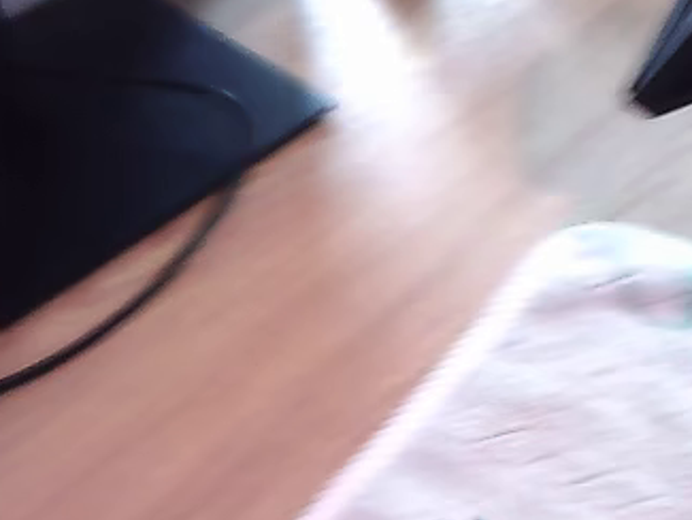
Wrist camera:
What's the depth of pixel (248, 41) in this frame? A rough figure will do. 51 cm
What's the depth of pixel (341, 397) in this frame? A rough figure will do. 34 cm
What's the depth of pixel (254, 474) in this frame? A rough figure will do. 32 cm
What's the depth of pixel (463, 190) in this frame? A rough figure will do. 41 cm
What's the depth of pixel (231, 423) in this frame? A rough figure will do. 34 cm
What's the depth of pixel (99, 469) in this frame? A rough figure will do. 33 cm
